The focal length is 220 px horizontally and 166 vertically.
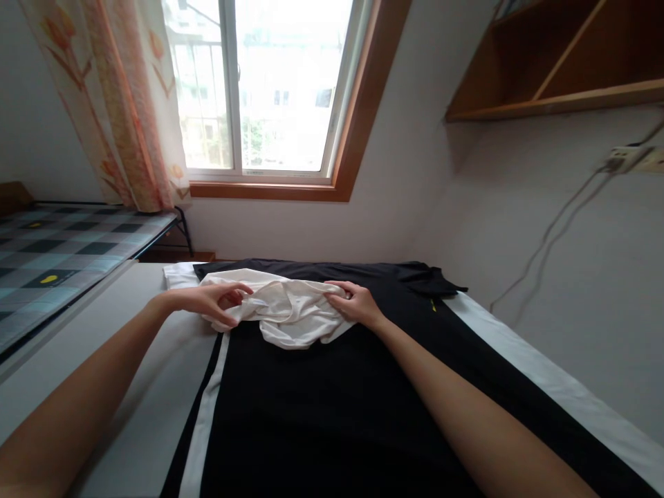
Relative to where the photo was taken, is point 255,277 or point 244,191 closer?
point 255,277

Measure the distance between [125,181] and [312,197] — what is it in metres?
0.923

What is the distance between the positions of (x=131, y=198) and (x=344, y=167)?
1082 millimetres

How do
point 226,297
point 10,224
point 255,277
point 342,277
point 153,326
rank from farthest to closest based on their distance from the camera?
point 10,224 → point 342,277 → point 255,277 → point 226,297 → point 153,326

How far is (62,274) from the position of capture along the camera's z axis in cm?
48.3

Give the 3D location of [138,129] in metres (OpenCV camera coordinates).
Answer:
(-0.784, -0.660, 0.723)

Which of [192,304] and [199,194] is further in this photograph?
[199,194]

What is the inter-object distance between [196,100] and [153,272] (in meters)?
7.621

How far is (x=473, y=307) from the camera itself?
1.806 ft

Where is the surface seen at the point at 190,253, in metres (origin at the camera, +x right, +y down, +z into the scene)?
(-0.872, 0.040, 1.185)

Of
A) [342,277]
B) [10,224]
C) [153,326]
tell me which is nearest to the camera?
[153,326]

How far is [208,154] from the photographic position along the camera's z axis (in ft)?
20.175

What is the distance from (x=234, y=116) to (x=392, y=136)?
75.0 centimetres

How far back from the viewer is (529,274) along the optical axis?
1.051 meters

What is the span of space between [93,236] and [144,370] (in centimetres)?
85.3

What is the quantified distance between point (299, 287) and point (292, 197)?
93.0 cm

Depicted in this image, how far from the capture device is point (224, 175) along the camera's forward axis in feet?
3.478

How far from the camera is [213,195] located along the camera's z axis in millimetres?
1090

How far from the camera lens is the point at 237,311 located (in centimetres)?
37.8

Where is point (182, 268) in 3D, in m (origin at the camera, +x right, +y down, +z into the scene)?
(-0.383, 0.067, 0.488)

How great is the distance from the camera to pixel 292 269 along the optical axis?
0.565 metres

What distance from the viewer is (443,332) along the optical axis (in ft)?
1.597

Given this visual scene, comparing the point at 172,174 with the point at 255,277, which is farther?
the point at 172,174
